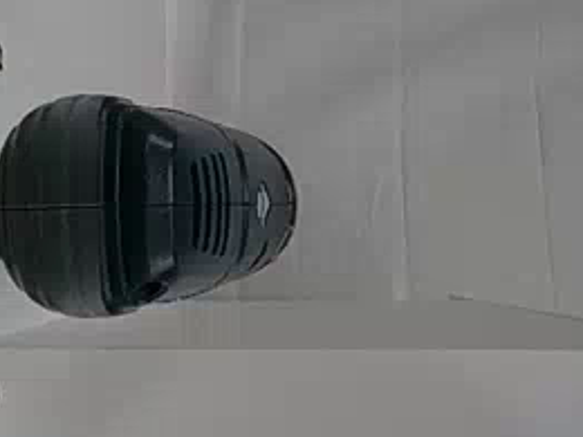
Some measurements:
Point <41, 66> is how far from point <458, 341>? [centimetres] About 35 cm, straight-line.
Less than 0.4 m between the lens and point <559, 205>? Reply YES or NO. NO.
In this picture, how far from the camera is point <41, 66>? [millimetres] 351 mm from the camera.
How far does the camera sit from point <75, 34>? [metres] Around 0.42 m.
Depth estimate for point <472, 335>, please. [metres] Around 0.30 m.
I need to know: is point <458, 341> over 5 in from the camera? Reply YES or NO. YES.
